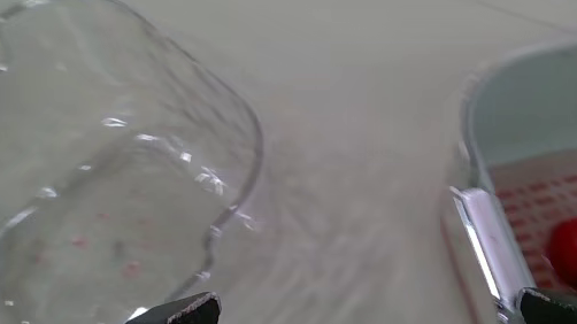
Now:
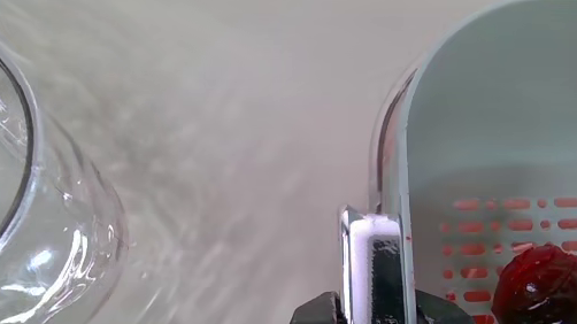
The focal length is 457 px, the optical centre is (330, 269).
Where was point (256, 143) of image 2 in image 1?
[363, 162]
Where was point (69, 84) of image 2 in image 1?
[222, 130]
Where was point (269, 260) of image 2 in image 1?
[382, 246]
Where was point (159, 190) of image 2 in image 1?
[294, 199]
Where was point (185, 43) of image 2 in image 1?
[303, 96]
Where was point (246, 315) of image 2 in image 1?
[368, 288]
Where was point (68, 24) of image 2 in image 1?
[217, 90]
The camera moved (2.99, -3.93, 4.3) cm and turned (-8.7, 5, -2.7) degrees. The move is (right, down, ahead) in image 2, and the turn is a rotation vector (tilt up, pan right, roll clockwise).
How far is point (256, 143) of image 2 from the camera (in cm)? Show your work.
Same point in image 1: (363, 162)
Lens distortion: small
Without the rotation = (363, 162) rotated by (8.7, -5, 2.7) degrees = (331, 87)
Disparity in x = 331 - 256 = 75 px
Pixels from centre = 331 - 330 = 1 px
Depth = (focal length * move right - pixels from centre * move ahead) / disparity = (457 * 2.99 - 1 * 4.3) / 75 = (1366.43 - 4.3) / 75 = 1362.13 / 75 = 18.2 cm
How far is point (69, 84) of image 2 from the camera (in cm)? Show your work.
Same point in image 1: (222, 130)
Lens distortion: small
Without the rotation = (222, 130) rotated by (8.7, -5, 2.7) degrees = (180, 39)
Disparity in x = 180 - 69 = 111 px
Pixels from centre = 180 - 330 = -150 px
Depth = (focal length * move right - pixels from centre * move ahead) / disparity = (457 * 2.99 - (-150) * 4.3) / 111 = (1366.43 - (-645)) / 111 = 2011.43 / 111 = 18.1 cm
